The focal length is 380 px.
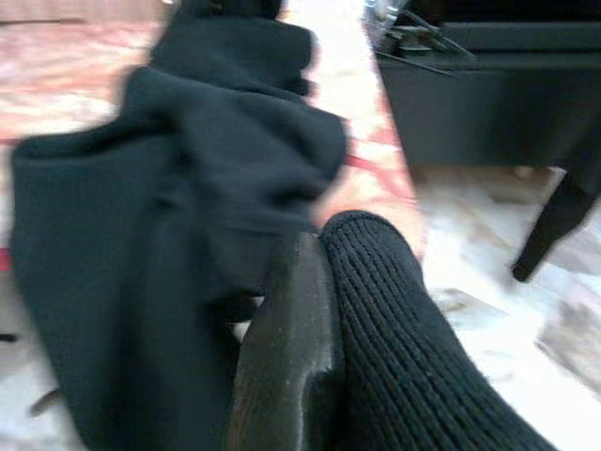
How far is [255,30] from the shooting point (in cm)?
23.1

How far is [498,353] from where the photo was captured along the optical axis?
0.892 metres

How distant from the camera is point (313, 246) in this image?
7.1 cm

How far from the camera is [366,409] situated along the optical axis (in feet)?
0.160

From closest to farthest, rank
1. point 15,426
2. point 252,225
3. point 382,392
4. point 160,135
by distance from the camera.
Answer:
point 382,392
point 252,225
point 160,135
point 15,426

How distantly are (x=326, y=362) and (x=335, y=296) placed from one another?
0.012 metres

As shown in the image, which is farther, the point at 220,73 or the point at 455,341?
the point at 220,73

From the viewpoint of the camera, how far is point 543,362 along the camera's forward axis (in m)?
0.877

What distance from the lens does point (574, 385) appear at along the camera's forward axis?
32.87 inches

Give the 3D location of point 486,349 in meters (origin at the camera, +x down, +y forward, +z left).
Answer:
(0.290, 0.900, -0.443)

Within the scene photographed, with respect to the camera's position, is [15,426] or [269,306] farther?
[15,426]

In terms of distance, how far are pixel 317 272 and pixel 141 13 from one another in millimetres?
942

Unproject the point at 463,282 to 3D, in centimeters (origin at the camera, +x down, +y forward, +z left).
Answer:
(15.6, 107.6, -46.2)

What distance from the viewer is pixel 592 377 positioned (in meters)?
0.851

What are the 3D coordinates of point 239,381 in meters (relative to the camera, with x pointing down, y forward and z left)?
(0.023, 0.056, 0.009)

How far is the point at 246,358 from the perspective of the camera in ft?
0.192

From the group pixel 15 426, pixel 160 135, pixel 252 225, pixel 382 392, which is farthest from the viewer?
pixel 15 426

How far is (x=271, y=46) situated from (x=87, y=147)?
0.122 meters

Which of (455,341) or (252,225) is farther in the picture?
(252,225)

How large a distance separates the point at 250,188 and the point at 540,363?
1.003m

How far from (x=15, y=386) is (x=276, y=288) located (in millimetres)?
1032

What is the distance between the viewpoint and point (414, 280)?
0.061 metres

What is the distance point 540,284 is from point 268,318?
124.1 centimetres
